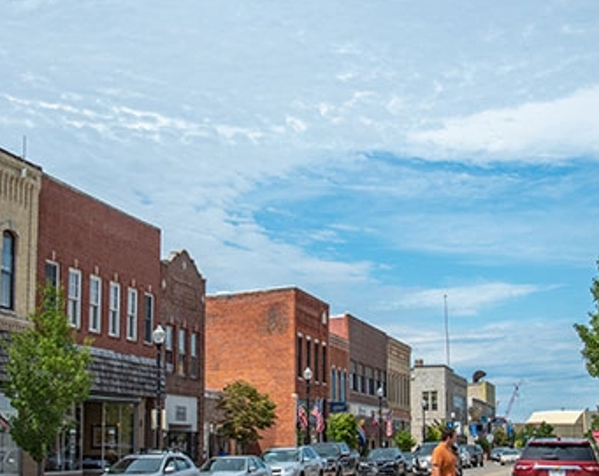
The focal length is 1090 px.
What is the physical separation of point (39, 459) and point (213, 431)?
24.3m

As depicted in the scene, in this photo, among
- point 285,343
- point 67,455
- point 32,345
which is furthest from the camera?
point 285,343

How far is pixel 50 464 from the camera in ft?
114

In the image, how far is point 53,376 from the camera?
84.0 ft

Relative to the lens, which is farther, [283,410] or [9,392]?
[283,410]

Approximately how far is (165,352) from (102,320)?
19.5 feet

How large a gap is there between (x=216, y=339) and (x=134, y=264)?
23364mm

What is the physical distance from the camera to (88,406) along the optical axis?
37695mm

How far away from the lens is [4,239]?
32.7 metres

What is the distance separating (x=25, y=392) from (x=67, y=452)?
1128cm

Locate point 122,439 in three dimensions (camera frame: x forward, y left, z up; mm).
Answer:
(39837, 6531, -7438)

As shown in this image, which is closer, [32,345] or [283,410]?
[32,345]

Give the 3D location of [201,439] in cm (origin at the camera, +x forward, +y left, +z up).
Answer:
(4690, 425, -873)

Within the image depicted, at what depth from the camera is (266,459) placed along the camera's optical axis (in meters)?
35.2

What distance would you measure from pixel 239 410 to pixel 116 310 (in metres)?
13.1

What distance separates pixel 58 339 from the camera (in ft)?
84.6

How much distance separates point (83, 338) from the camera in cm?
3563

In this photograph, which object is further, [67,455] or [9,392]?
[67,455]

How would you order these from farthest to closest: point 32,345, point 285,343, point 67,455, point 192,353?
1. point 285,343
2. point 192,353
3. point 67,455
4. point 32,345

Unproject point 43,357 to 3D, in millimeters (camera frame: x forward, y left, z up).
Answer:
(25462, 6038, -2813)

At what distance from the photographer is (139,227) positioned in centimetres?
4097

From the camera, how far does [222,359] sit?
62385 millimetres

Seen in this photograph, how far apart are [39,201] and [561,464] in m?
19.5
